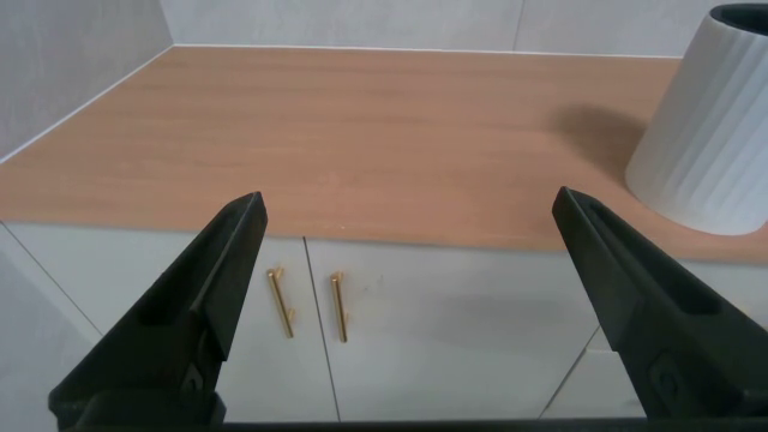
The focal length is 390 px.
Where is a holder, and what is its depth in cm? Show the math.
Location: (708, 132)
Edges: (696, 31), (696, 229)
Size in pixels = 229 - 31 = 198 px
Real size ≈ 19.9 cm
Depth = focal length · real size / size in pixels = 390 · 19.9 / 198 = 39.2 cm
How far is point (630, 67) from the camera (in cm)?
77.8
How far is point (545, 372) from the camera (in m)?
0.645
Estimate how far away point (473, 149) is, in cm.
53.7
